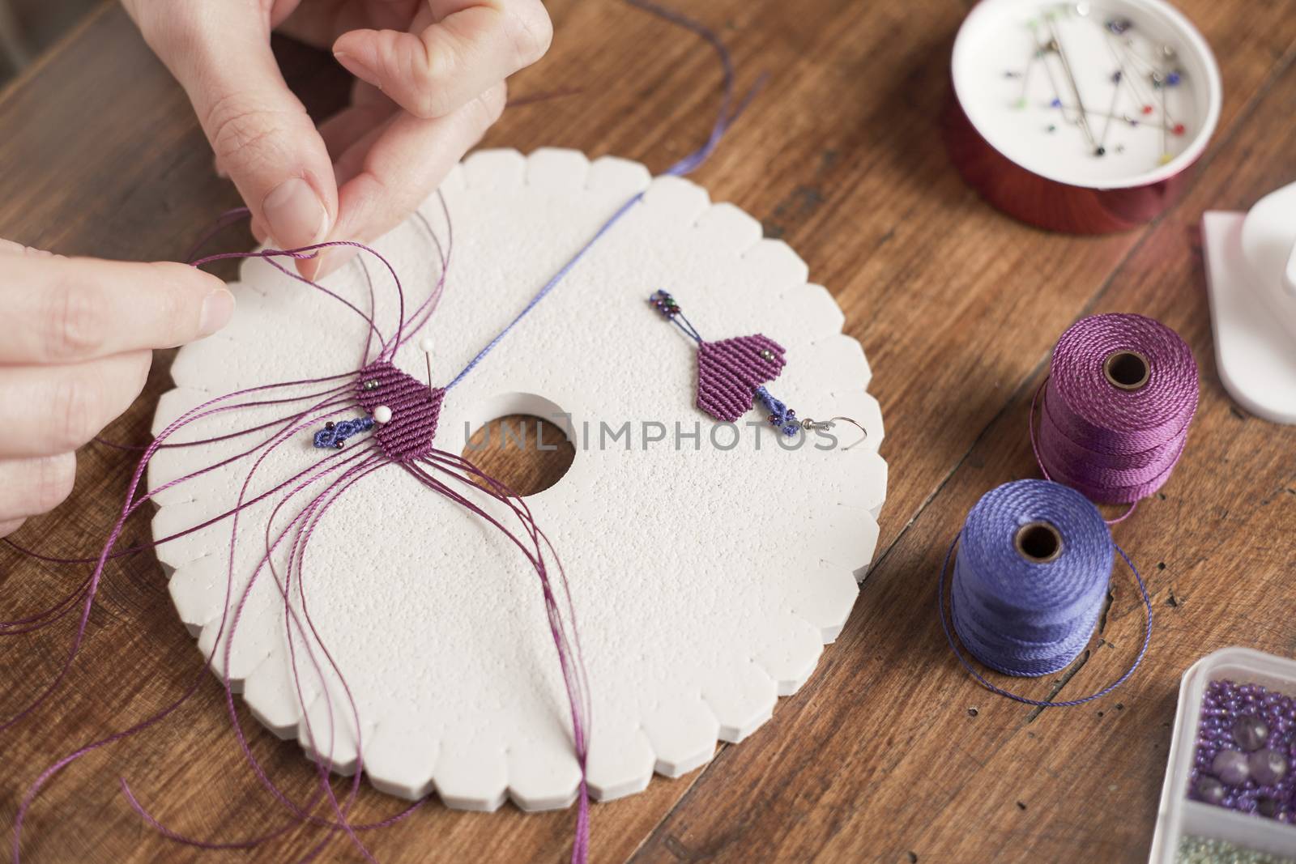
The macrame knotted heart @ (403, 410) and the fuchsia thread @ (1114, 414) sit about 6 inches from each other.
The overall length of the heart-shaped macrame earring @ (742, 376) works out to 2 inches.
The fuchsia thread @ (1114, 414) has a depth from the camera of 14 inches.
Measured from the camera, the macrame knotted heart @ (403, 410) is 15 inches away.
